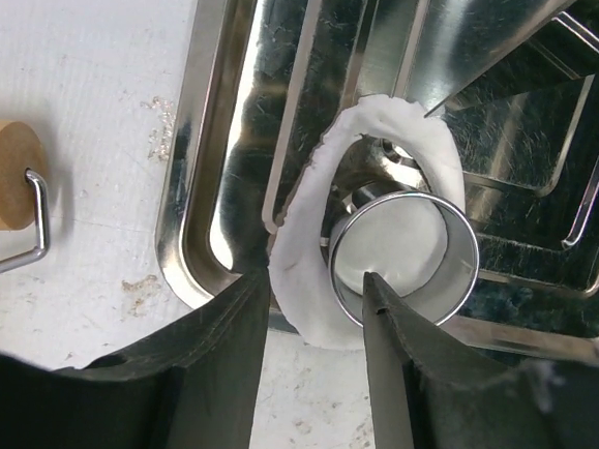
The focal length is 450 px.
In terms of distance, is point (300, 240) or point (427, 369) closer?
point (427, 369)

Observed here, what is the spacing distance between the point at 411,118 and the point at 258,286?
101 mm

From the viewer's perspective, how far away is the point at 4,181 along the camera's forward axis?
15.8 cm

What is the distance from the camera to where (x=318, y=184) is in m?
0.19

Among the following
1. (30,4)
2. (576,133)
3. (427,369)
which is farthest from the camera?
(576,133)

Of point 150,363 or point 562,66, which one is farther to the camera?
point 562,66

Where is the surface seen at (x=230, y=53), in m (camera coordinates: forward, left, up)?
(0.184, 0.028, 0.069)

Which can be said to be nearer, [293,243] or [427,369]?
[427,369]

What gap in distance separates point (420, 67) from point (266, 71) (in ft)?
0.22

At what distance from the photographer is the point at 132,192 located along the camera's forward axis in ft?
0.64

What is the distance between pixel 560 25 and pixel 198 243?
0.19 metres

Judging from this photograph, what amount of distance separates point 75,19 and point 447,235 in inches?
6.89

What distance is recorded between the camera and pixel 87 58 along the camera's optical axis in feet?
0.59

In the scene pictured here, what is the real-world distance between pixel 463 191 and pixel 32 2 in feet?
0.61

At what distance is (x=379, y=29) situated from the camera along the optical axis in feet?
0.61

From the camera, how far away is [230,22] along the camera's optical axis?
181mm

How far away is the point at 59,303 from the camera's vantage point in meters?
0.20

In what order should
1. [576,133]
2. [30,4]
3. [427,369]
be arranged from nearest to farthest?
[427,369], [30,4], [576,133]

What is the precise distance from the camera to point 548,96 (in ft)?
0.65

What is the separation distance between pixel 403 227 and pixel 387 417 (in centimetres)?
12.4

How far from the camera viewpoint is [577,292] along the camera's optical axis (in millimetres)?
222

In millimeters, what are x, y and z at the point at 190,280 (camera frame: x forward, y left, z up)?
(200, 47, -25)

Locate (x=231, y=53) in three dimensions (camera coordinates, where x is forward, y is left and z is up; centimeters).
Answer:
(18.4, 2.7, 6.9)
